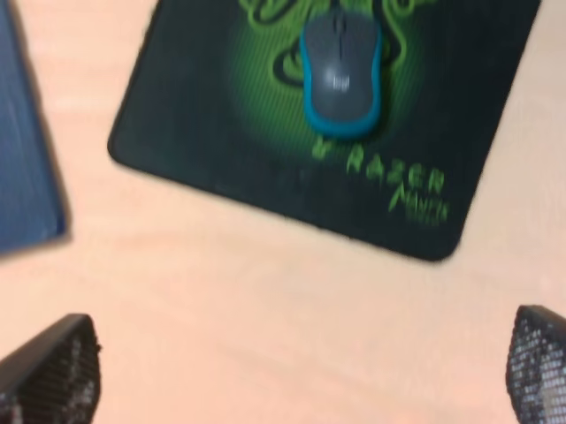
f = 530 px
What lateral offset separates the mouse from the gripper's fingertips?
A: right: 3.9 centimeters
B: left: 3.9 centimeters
A
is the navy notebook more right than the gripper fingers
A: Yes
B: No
B
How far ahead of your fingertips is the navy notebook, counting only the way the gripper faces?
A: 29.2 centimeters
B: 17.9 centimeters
A
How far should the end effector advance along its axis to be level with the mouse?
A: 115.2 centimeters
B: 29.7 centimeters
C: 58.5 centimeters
B
